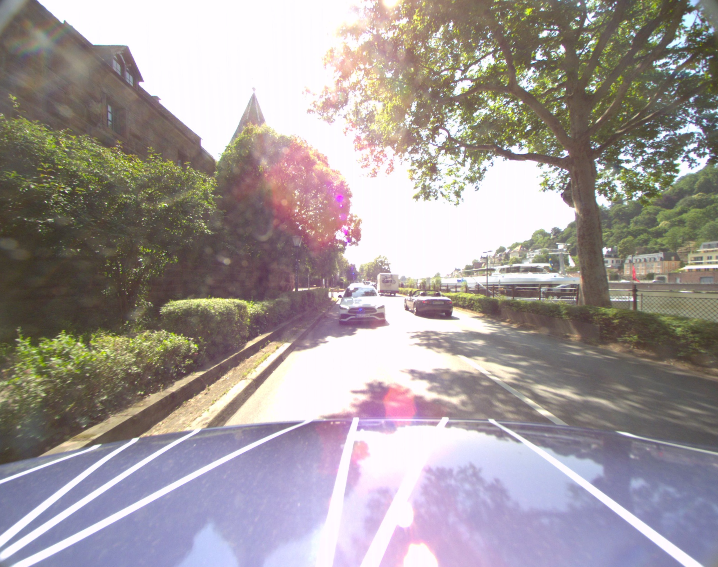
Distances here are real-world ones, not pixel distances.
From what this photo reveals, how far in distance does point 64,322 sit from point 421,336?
10.7 m

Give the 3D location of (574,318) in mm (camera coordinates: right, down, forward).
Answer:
(6160, 1008, 7616)

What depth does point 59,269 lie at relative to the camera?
7.16 meters

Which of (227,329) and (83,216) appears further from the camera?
(83,216)

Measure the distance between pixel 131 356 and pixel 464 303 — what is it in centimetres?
1481

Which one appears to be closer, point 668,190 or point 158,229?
point 158,229

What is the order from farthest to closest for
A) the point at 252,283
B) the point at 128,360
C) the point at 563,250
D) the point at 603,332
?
the point at 563,250 → the point at 252,283 → the point at 603,332 → the point at 128,360

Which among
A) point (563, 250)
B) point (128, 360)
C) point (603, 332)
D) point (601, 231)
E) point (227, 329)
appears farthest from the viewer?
point (563, 250)

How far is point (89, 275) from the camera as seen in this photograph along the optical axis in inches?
341

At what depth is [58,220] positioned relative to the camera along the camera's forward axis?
496 cm

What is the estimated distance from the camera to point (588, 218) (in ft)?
29.0

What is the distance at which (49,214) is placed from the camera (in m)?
4.81

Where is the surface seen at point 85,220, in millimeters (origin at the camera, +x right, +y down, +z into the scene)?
(-6072, -1392, 5810)

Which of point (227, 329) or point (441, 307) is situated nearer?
point (227, 329)

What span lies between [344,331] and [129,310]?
672cm

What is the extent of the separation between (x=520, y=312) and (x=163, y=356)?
10.9 metres

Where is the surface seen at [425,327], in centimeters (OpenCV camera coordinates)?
(239, 162, 958)

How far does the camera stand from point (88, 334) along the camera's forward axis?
672 centimetres

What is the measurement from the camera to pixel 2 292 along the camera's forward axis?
6.48 meters

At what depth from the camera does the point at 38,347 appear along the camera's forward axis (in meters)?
5.56

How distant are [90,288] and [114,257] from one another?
2.83 metres

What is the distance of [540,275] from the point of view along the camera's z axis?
109ft

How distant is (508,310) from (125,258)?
1333cm
